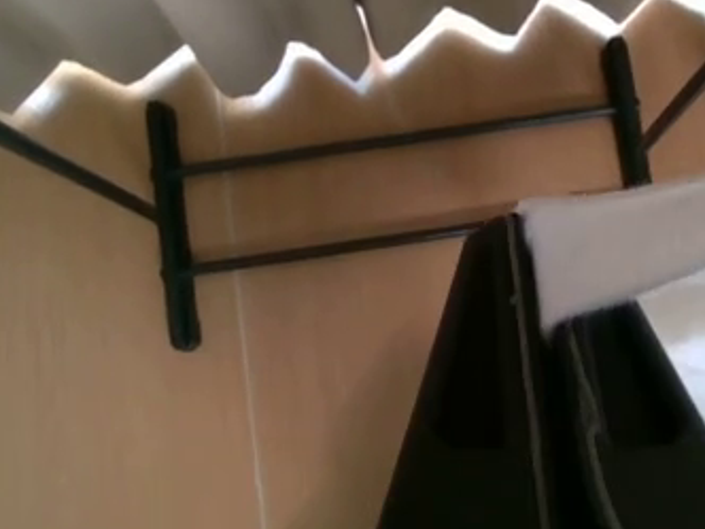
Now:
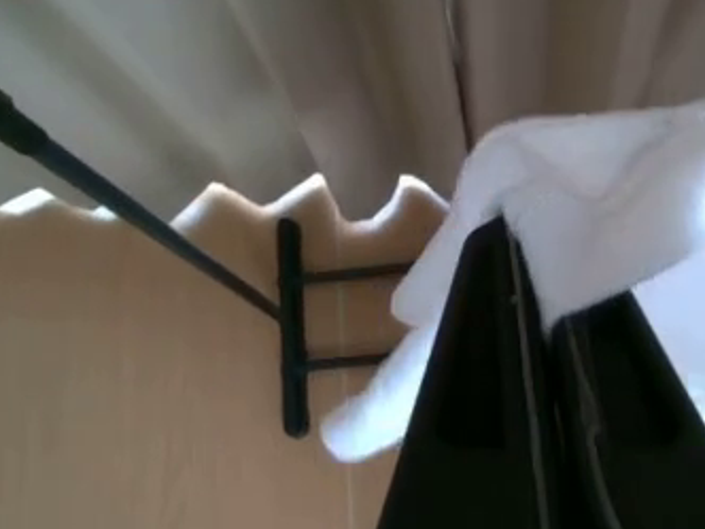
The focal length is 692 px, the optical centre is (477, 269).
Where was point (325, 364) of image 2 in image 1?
[214, 267]
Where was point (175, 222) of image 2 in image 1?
[22, 107]
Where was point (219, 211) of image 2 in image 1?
[76, 93]
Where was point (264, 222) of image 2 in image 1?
[130, 104]
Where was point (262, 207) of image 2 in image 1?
[126, 86]
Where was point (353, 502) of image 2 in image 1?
[254, 418]
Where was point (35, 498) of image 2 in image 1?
out of view
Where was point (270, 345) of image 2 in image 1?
[148, 249]
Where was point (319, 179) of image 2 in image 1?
[188, 52]
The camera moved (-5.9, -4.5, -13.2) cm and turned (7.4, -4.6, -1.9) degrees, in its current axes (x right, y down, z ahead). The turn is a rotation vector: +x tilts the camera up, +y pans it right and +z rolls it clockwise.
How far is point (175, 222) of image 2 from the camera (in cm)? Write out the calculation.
Same point in image 1: (22, 107)
Lens distortion: small
With the camera's turn undone = (22, 107) rotated by (-7.4, 4.6, 1.9) degrees = (110, 191)
Disparity in x = 110 - 175 = -65 px
Pixels from centre = 110 - 477 = -367 px
Depth = (focal length * move right - pixels from centre * move ahead) / disparity = (692 * (-5.9) - (-367) * (-13.2)) / (-65) = (-4082.8 - 4844.4) / (-65) = -8927.2 / (-65) = 137.3 cm
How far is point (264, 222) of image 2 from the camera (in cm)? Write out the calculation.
Same point in image 1: (130, 104)
Lens distortion: small
With the camera's turn undone = (130, 104) rotated by (-7.4, 4.6, 1.9) degrees = (208, 190)
Disparity in x = 208 - 264 = -56 px
Pixels from centre = 208 - 477 = -269 px
Depth = (focal length * move right - pixels from centre * move ahead) / disparity = (692 * (-5.9) - (-269) * (-13.2)) / (-56) = (-4082.8 - 3550.8) / (-56) = -7633.6 / (-56) = 136.3 cm
